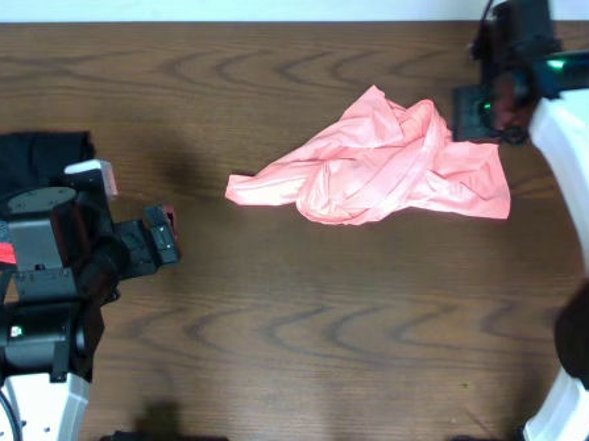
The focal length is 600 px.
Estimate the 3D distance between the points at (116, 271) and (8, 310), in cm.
12.7
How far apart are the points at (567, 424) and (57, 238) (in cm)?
51.0
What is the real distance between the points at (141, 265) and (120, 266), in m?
0.030
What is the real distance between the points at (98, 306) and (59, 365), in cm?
7.5
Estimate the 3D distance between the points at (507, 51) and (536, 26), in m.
0.037
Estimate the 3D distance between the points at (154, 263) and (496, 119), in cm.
41.8
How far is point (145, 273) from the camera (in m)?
0.647
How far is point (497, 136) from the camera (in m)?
0.742
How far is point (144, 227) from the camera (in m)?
0.632
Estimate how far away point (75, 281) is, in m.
0.519
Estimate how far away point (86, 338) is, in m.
0.492
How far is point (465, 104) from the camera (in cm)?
74.0
